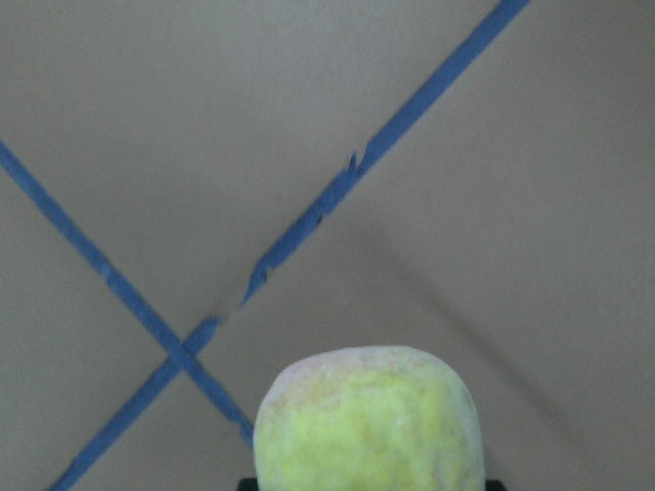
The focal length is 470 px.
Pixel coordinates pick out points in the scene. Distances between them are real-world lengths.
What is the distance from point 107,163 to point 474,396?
0.718ft

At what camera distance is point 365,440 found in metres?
0.168

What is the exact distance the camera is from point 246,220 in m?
0.237

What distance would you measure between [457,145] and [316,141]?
0.220ft

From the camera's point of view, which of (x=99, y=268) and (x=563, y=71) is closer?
(x=563, y=71)

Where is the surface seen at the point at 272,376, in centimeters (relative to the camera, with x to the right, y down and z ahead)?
(-2.8, 6.5, 23.3)

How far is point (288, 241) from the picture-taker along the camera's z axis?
0.233 metres

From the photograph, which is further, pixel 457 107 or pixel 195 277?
pixel 195 277

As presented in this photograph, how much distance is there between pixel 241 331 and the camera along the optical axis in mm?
236

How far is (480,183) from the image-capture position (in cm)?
21.7

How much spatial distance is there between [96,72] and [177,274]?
0.390 ft

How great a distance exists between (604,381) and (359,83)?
174mm

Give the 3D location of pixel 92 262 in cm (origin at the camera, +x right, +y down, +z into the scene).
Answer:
(-12.6, 1.0, 25.3)

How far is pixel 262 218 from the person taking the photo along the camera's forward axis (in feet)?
0.774

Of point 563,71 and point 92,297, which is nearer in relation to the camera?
point 563,71

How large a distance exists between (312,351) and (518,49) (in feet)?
0.557

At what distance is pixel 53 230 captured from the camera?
257 mm

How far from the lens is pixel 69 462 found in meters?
0.252

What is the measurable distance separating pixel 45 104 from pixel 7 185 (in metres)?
0.050

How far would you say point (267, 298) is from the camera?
0.234 metres

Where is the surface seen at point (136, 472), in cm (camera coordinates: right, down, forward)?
(-10.0, 11.8, 24.5)
